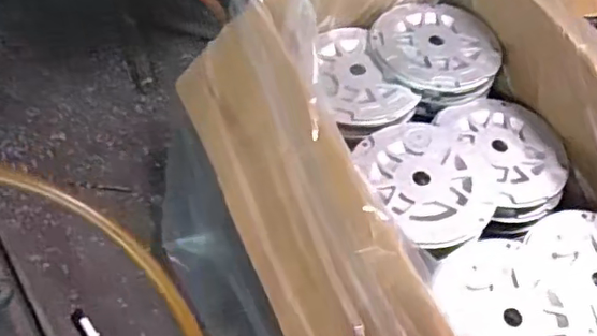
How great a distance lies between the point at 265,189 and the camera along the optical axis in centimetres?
54.6

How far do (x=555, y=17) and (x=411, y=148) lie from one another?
186 millimetres

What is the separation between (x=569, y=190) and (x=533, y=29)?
0.17m

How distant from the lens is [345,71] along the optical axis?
64.0 centimetres

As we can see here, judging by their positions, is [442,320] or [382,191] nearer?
[442,320]

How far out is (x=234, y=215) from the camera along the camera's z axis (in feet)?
1.86

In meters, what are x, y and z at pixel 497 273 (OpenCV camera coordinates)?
(0.167, 0.088, 0.520)

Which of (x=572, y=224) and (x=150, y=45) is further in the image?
(x=150, y=45)

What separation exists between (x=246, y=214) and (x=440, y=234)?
171 millimetres

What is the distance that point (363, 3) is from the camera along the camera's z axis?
68.2cm

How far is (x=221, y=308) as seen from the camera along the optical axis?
599 millimetres

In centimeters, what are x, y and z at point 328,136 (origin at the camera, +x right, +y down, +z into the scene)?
(2.4, -2.6, 51.6)

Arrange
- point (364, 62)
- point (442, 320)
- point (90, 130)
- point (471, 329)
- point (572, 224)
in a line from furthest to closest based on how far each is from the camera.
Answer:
point (90, 130), point (364, 62), point (572, 224), point (471, 329), point (442, 320)

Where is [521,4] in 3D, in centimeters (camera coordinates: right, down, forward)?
(22.4, -16.4, 62.4)

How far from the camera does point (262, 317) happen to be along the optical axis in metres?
0.55

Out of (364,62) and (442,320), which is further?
(364,62)

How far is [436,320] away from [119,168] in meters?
0.46

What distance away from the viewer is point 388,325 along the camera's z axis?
1.473 ft

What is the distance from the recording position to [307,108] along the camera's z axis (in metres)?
0.53

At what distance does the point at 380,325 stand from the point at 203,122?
0.27 metres

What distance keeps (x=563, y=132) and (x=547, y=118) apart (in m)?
0.02

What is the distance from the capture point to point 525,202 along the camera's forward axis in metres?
0.58

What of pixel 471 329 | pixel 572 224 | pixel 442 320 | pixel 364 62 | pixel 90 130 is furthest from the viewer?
pixel 90 130
